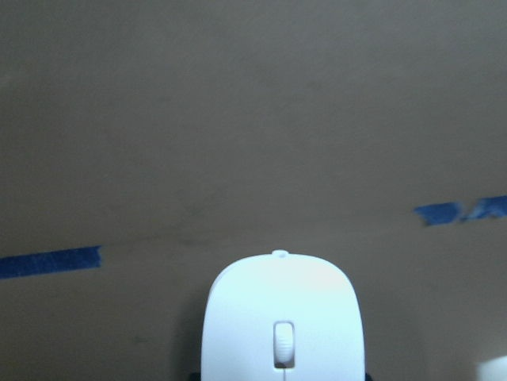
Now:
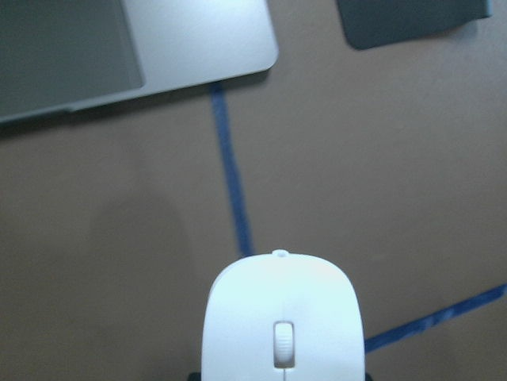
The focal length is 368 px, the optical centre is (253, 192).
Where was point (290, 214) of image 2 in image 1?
out of view
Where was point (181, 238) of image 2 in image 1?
out of view
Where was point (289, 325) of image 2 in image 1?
moved
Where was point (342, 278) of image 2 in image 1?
moved
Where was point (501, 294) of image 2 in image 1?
out of view
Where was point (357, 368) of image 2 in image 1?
moved
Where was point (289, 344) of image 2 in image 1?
moved
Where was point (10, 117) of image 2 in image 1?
out of view
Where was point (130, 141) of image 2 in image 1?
out of view
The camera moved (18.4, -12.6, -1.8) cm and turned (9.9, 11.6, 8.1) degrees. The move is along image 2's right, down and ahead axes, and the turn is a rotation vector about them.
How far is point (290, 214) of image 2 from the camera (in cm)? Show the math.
Same point in image 1: out of view, so can't triangulate
Depth by eye ≈ 24.4 cm
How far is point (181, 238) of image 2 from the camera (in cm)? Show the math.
Same point in image 1: out of view, so can't triangulate
Depth by eye ≈ 22.4 cm
